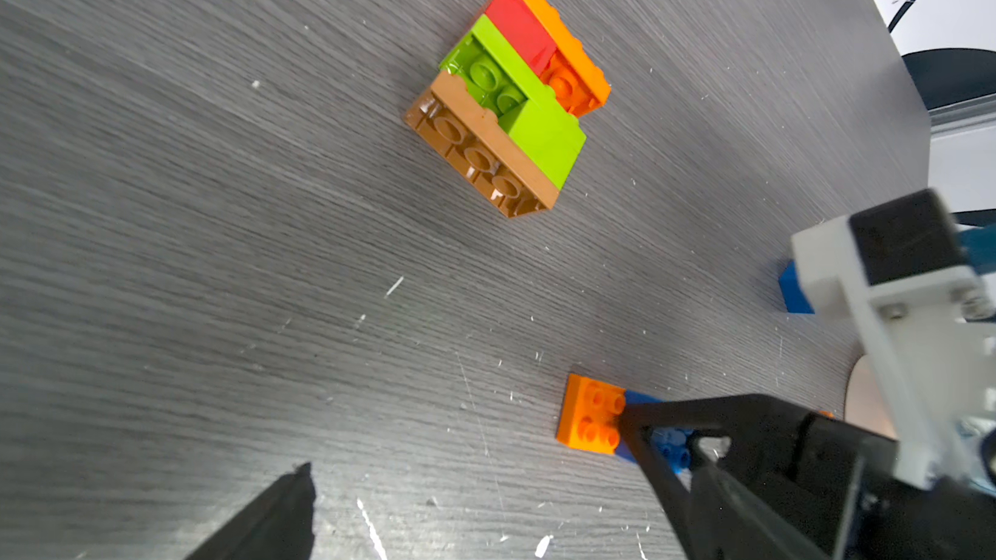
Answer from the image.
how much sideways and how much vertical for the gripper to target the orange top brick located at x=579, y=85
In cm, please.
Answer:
4.0 cm to the right / 7.4 cm up
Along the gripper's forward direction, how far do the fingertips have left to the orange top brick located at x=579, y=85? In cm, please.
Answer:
13.8 cm
